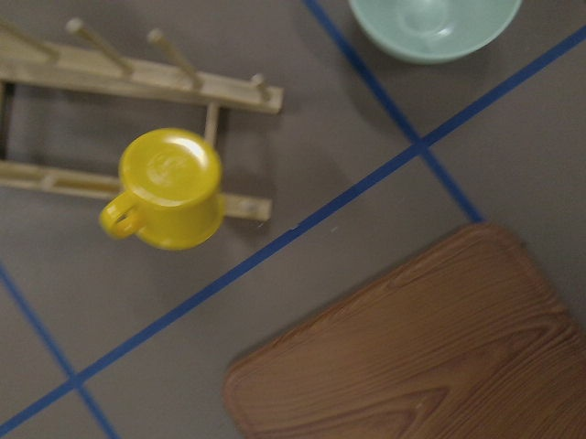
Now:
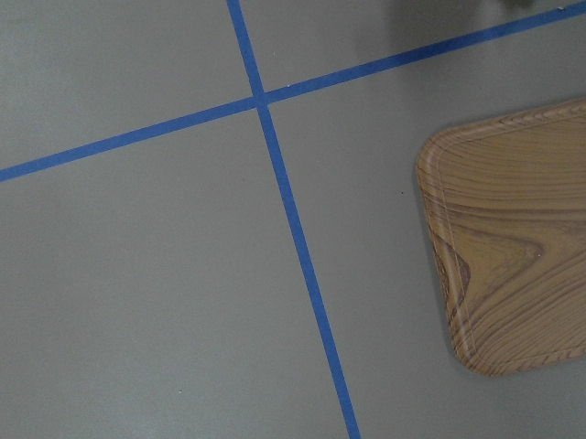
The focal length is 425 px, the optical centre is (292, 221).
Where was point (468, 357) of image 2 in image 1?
out of view
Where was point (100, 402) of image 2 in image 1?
out of view
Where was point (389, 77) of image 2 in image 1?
[173, 331]
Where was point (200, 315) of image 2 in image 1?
out of view
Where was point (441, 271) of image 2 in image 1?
out of view
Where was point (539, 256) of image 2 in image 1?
out of view
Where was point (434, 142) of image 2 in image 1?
[225, 380]
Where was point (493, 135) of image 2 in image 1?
[271, 361]
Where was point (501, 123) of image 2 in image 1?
[275, 347]
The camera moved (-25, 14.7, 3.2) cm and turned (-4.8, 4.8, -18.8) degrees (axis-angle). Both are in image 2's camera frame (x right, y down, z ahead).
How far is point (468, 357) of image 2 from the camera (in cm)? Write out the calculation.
Same point in image 1: out of view, so can't triangulate
Estimated depth ≈ 36.9 cm
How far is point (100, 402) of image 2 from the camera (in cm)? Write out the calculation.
Same point in image 1: out of view, so can't triangulate
Estimated depth ≈ 39.1 cm
